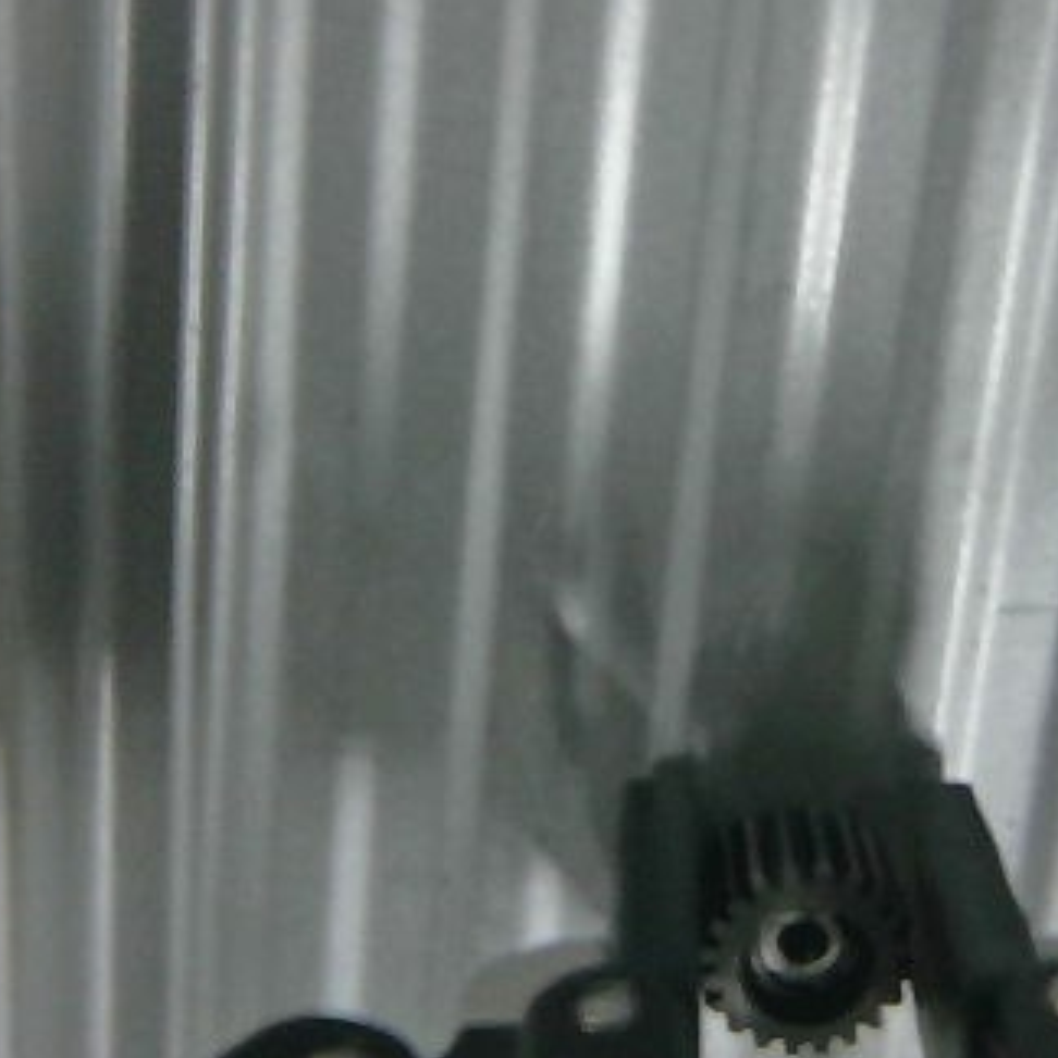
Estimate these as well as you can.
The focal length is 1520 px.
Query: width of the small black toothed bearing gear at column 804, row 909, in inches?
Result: 0.6
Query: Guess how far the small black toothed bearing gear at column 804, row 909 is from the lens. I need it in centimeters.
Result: 13.8
